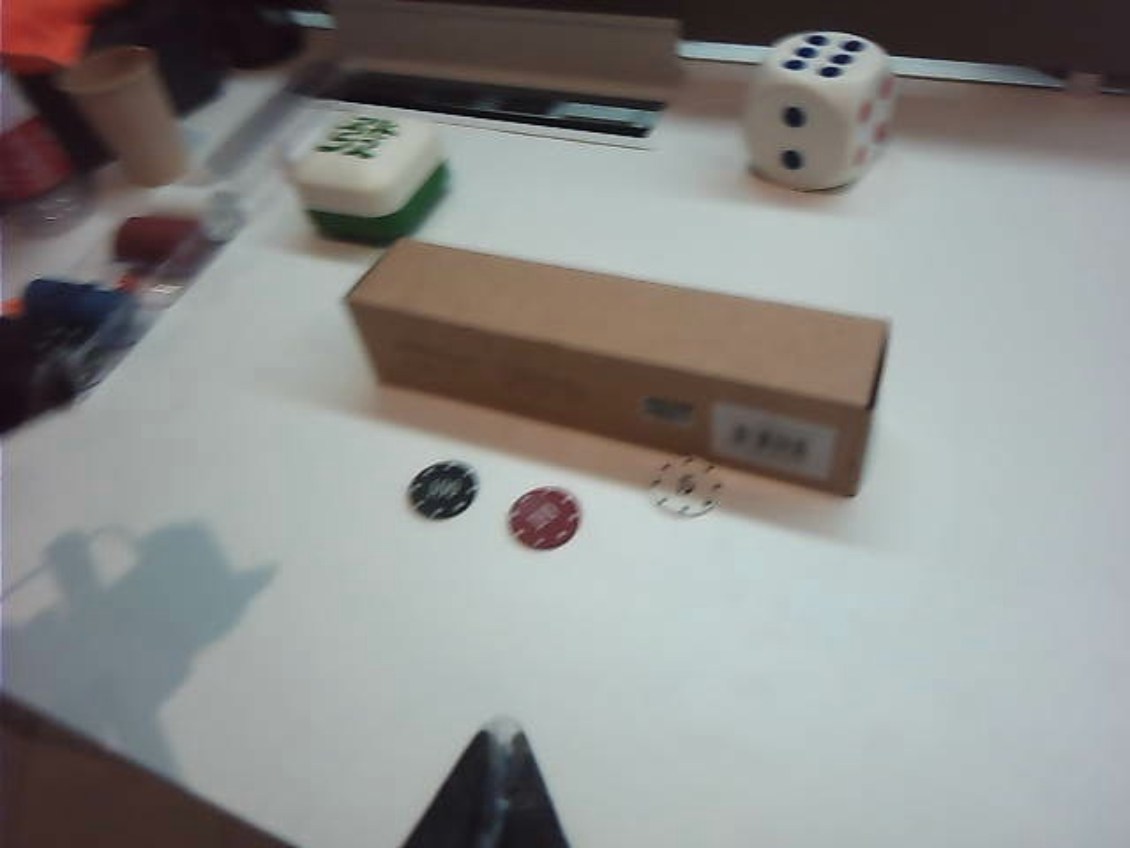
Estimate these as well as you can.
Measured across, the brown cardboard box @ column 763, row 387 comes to 8.7cm.
